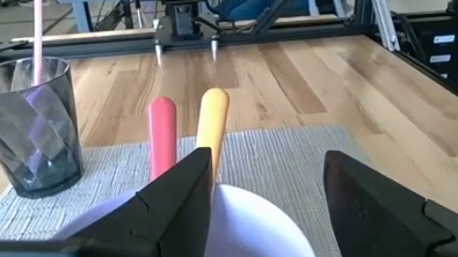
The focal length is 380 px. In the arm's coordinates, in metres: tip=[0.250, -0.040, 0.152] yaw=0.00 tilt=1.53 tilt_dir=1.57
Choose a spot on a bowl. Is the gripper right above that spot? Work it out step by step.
Bowl: at (251, 239)
Spot straight below the gripper: below the image
Gap right in the image ≈ -0.010 m
Gap up in the image ≈ 0.099 m
Image right, in the arm's axes = (cos(yaw), sin(yaw)) = (cos(0.00), sin(0.00)) = (1.000, 0.000)
Image up, in the arm's axes = (-sin(yaw), cos(yaw)) = (0.000, 1.000)
Move = gap right × image right + gap up × image up = -0.010 × (1.000, 0.000) + 0.099 × (0.000, 1.000) = (-0.010, 0.099) m
New position = tip + move = (0.250, -0.040) + (-0.010, 0.099) = (0.240, 0.059) m
Distance to move = √((-0.010)² + 0.099²) = 0.100 m
Lined up (within 0.02 m)? 0.100 ≥ 0.02, so no
